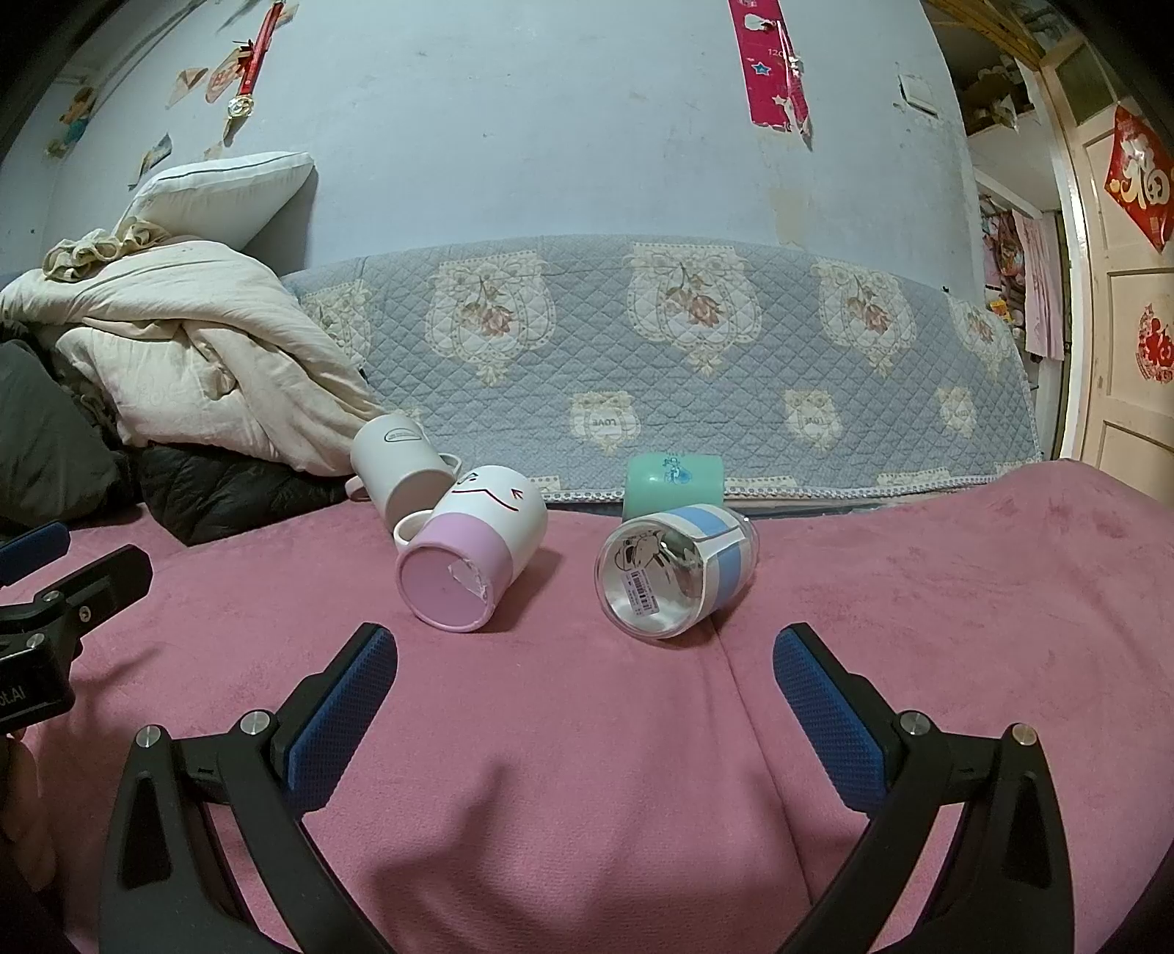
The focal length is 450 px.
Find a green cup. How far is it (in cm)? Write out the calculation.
Position in the image: (662, 481)
Edges: (625, 488), (724, 473)
Size in pixels = √((724 - 625)² + (488 - 473)²) = 100 px
Real size ≈ 9.0 cm
Distance from the camera = focal length · real size / size in pixels = 450 · 9.0 / 100 = 40.5 cm
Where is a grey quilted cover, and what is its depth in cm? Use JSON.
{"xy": [556, 359], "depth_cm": 59.1}
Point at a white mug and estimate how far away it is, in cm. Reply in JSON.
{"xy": [401, 475], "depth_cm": 34.7}
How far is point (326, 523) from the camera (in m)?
0.39
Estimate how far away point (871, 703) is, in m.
0.07
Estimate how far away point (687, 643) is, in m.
0.28
